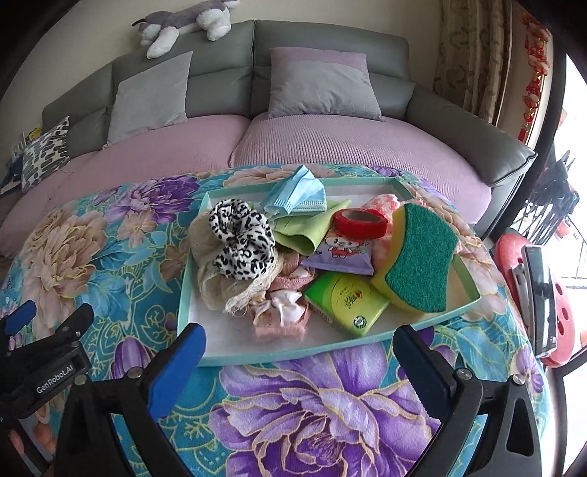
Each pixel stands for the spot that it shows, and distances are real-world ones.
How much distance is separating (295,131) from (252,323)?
0.514 meters

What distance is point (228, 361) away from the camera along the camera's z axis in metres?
0.161

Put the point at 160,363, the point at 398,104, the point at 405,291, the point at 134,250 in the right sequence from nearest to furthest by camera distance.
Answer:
the point at 160,363, the point at 405,291, the point at 134,250, the point at 398,104

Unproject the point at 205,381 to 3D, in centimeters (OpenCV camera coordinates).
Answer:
(-8.0, 10.6, 16.3)

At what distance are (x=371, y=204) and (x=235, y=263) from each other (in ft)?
0.620

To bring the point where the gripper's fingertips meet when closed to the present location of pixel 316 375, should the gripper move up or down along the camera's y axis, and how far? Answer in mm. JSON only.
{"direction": "down", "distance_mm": 61}

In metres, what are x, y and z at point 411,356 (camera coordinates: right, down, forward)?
(0.051, 0.044, 0.085)

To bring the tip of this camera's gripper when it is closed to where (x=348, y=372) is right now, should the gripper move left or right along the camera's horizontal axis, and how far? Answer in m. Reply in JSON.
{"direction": "right", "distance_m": 0.042}

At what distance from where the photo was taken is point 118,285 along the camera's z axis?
21.5cm

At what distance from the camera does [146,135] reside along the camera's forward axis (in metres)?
0.572

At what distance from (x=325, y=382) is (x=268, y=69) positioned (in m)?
1.054

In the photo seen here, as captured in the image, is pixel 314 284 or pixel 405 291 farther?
pixel 314 284

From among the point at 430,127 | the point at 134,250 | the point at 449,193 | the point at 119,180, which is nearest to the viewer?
the point at 134,250

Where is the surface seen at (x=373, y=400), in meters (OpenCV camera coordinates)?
(0.064, 0.119, 0.156)

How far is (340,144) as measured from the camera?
48.1 cm

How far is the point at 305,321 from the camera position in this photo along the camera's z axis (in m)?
0.183

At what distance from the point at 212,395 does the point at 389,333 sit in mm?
155

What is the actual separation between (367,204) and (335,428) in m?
0.251

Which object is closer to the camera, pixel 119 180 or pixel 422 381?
pixel 422 381

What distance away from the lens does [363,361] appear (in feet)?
0.591

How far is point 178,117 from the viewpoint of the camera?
63.0 cm

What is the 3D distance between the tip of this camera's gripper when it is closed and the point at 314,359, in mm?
74

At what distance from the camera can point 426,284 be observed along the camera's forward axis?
175 mm

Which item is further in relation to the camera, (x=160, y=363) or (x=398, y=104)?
(x=398, y=104)

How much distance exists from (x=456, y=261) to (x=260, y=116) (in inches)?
32.87

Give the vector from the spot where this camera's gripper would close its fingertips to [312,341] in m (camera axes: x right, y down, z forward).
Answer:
(0.012, 0.035, 0.058)

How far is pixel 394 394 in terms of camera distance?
15.7cm
